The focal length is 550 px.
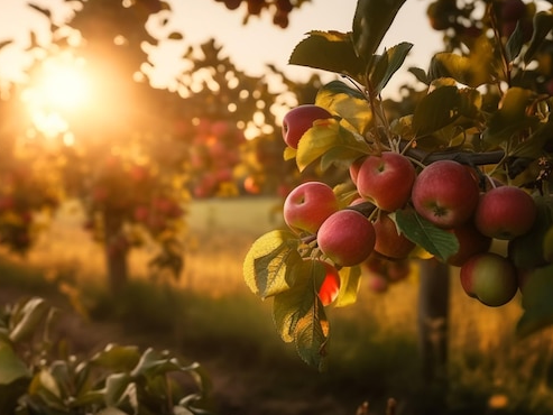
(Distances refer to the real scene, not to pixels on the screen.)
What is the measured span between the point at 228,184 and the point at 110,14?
6.94 feet

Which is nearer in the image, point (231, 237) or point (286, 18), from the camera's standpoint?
point (286, 18)

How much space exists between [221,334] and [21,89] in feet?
8.91

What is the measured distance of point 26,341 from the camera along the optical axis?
1634 mm

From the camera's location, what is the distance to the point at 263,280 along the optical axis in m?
0.74

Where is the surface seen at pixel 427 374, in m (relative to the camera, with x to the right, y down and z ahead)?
(1.02, 1.12, 3.69)

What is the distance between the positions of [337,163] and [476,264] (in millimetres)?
234

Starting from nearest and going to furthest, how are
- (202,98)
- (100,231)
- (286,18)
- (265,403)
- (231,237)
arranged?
(286,18) → (202,98) → (265,403) → (100,231) → (231,237)

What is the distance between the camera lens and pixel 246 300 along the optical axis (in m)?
5.95

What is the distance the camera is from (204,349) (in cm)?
504

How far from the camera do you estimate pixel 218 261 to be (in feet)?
29.0

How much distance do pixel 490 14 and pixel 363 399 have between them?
3327 millimetres

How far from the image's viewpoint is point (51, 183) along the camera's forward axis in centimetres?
776

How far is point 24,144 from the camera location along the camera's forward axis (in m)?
5.23

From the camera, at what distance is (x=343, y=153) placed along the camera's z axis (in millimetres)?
722

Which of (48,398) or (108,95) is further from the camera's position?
(108,95)

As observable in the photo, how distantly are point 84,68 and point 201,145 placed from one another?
6.13 ft

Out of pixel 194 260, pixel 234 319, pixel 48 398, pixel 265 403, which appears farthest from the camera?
pixel 194 260

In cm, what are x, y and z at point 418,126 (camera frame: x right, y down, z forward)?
(19, -11, 73)

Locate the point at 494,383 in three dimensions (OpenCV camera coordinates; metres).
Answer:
(1.35, 1.09, 3.40)

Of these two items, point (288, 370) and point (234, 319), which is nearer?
point (288, 370)

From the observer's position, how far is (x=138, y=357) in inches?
55.8

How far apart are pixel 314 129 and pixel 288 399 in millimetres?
3353
